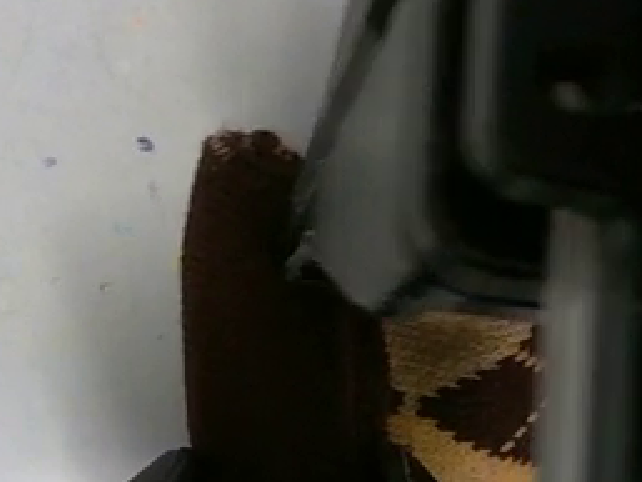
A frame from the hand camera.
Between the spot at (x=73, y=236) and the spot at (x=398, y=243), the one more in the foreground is the spot at (x=398, y=243).
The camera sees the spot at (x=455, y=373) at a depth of 149 millimetres.
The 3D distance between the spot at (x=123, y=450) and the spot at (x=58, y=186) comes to 43 millimetres.
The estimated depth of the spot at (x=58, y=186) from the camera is 140 millimetres.
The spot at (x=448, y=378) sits 149 millimetres from the camera.
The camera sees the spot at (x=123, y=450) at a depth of 153 millimetres.
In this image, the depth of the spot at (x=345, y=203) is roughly 93 millimetres.
